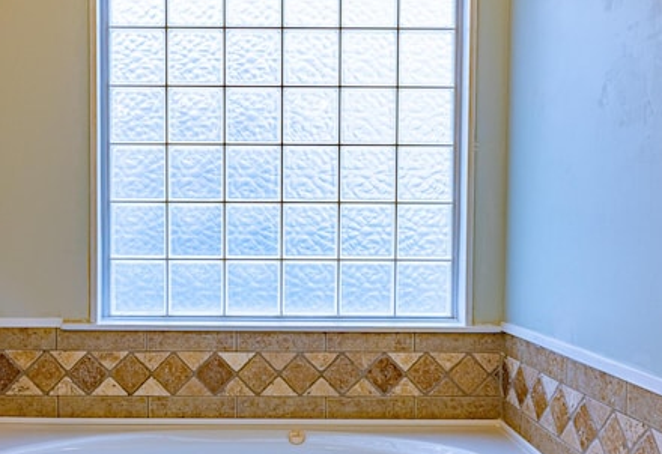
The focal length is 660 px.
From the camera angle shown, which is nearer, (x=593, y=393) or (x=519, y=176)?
(x=593, y=393)

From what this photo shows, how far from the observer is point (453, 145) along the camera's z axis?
2290 millimetres

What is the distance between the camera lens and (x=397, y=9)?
7.60 feet

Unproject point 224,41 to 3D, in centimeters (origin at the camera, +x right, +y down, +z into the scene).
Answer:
(-37, -64, 228)

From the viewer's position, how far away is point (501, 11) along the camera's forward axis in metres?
2.24

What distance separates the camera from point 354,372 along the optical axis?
7.15 feet

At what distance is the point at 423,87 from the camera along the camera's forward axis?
2.32 m

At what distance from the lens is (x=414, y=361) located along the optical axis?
7.18ft

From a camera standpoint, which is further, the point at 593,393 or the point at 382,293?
the point at 382,293

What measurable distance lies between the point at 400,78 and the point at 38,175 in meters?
1.27

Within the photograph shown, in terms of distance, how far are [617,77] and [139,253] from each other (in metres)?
1.55

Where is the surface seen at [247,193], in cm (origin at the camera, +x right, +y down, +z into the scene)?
(-29, -12, 227)

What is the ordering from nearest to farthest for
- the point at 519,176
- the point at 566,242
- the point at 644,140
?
the point at 644,140, the point at 566,242, the point at 519,176

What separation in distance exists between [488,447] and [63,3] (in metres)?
1.96

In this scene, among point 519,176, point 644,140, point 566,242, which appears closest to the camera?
point 644,140

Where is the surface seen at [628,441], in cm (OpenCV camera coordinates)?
(65, 47, 147)

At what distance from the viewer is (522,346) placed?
2056mm

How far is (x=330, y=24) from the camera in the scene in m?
2.30

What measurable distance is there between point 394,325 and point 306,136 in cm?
72

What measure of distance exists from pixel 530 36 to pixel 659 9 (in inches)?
26.8

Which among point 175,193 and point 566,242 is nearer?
point 566,242

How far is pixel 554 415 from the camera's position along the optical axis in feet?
6.02

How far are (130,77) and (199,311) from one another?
2.78 feet
